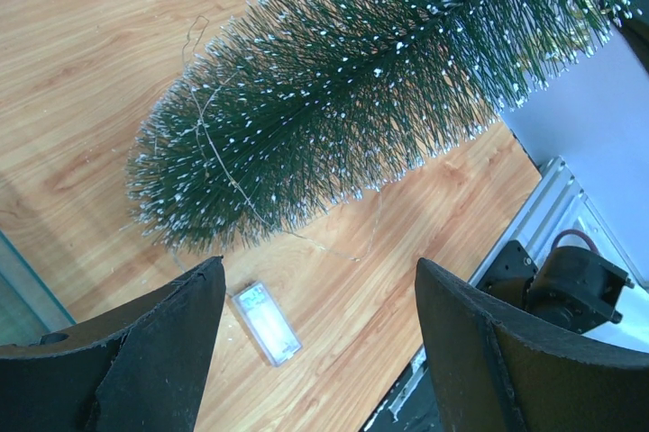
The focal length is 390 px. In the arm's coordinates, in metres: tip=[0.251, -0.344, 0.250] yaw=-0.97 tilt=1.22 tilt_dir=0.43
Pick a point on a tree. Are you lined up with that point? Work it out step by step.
Tree: pixel (340, 87)
Spot straight below the gripper: (209, 306)
Offset right in the image ≈ 0.009 m
Offset up in the image ≈ 0.081 m
Image right, in the arm's axes = (cos(yaw), sin(yaw)) = (cos(-0.97), sin(-0.97)) = (0.565, -0.825)
Image up, in the arm's axes = (-sin(yaw), cos(yaw)) = (0.825, 0.565)
Move = offset right × image right + offset up × image up = 0.009 × (0.565, -0.825) + 0.081 × (0.825, 0.565) = (0.072, 0.038) m
Goal = tip + move = (0.251, -0.344) + (0.072, 0.038) = (0.323, -0.306) m
Length of the move = √(0.072² + 0.038²) = 0.081 m
Lined up (within 0.02 m)? 0.081 ≥ 0.02, so no
